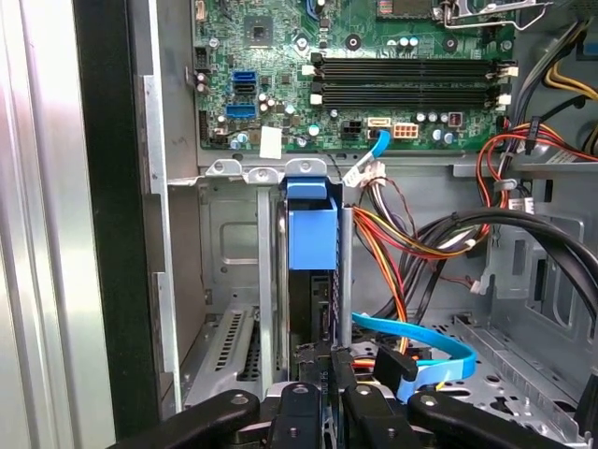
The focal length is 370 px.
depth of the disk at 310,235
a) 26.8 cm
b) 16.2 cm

b

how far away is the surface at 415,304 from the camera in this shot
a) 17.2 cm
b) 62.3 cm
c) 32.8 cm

c

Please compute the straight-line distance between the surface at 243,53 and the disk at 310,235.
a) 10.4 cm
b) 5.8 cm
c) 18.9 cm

c

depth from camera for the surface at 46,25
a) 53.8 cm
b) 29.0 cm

b

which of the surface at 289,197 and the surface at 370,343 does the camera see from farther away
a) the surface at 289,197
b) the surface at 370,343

b

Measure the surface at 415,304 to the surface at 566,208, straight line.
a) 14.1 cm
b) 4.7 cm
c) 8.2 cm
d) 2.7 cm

a

